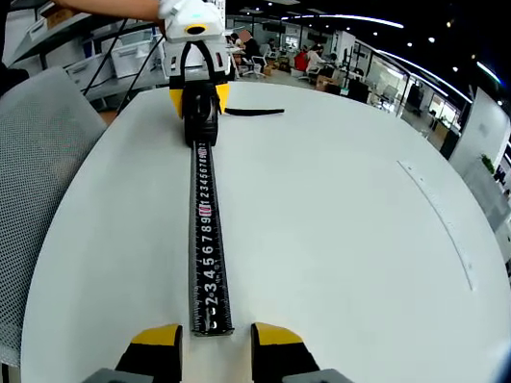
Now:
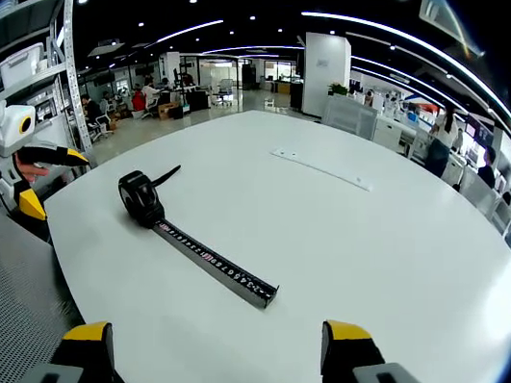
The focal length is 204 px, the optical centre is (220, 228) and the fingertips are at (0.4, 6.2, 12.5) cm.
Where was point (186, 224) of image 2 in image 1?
[229, 163]
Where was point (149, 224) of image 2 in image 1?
[190, 141]
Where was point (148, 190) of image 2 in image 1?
[203, 99]
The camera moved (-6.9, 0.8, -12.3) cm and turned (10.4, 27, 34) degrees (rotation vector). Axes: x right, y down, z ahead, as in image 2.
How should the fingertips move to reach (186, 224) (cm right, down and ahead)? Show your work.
In image 1: (229, 163)
Lens distortion: small
Corrected for the turn = (229, 163) rotated by (-10.4, -27, -34) degrees = (102, 231)
Disparity in x = 102 - 186 = -84 px
Pixels from centre = 102 - 220 = -118 px
Depth = (focal length · move right - pixels from centre · move ahead) / disparity = (204 · (-6.9) - (-118) · (-12.3)) / (-84) = (-1407.6 - 1451.4) / (-84) = -2859 / (-84) = 34.0 cm
Right of the camera = (x - centre x) · depth / focal length = (186 - 220) · 34.0 / 204 = -5.7 cm
Down from the camera = (y - centre y) · depth / focal length = (224 - 228) · 34.0 / 204 = -0.7 cm
Offset = (right, down, depth) - fingertips = (-5.7, -0.7, 34.0) - (0.4, 6.2, 12.5) = (-6.1, -6.9, 21.5) cm
Would the fingertips close on that exact spot? no
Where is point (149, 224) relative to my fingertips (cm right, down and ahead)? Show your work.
In image 1: (190, 141)
Lens distortion: small
Corrected for the turn = (190, 141) rotated by (-10.4, -27, -34) degrees = (40, 233)
Disparity in x = 40 - 149 = -109 px
Pixels from centre = 40 - 220 = -180 px
Depth = (focal length · move right - pixels from centre · move ahead) / disparity = (204 · (-6.9) - (-180) · (-12.3)) / (-109) = (-1407.6 - 2214) / (-109) = -3621.6 / (-109) = 33.2 cm
Right of the camera ≈ -12.0 cm
Down from the camera ≈ -0.7 cm
Offset = (right, down, depth) - fingertips = (-12.0, -0.7, 33.2) - (0.4, 6.2, 12.5) = (-12.4, -6.9, 20.7) cm
Would the fingertips close on that exact spot? no
